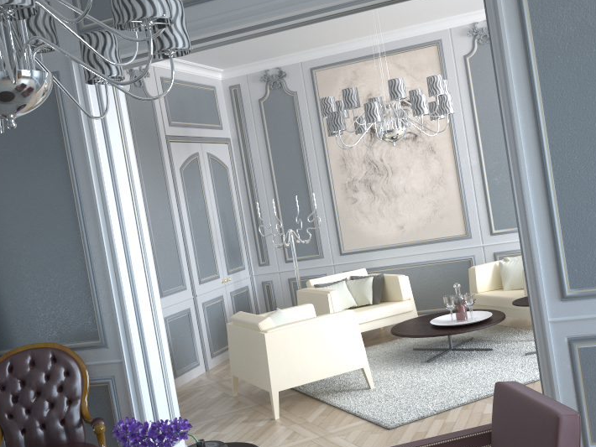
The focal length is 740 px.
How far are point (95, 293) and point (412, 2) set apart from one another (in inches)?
138

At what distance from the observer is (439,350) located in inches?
226

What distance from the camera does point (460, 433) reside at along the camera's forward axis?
8.18 feet

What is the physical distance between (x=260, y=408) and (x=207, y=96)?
3.39m

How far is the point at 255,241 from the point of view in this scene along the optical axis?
758 cm

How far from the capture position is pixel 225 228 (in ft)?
23.7

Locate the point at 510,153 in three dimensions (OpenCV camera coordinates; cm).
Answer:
(90, -30, 311)

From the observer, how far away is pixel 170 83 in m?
2.08

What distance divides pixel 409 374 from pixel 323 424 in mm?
990

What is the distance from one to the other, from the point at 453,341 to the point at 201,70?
3.48 metres

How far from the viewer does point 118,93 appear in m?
4.06

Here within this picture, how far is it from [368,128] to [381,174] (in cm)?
157

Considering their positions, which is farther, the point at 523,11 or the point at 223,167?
the point at 223,167

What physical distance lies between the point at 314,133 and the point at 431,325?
8.19 ft

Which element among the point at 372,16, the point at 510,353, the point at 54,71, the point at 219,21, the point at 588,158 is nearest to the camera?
the point at 588,158

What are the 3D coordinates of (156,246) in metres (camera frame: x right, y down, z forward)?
(-1.14, 0.19, 6.08)

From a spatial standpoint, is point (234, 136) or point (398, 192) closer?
point (398, 192)

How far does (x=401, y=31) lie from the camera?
683cm

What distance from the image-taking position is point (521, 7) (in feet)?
9.92

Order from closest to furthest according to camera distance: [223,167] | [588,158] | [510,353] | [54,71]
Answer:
[588,158], [54,71], [510,353], [223,167]

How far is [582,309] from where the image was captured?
9.99 feet

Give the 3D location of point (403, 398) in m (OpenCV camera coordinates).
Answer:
(0.66, 1.09, 4.60)

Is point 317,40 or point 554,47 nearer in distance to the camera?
point 554,47
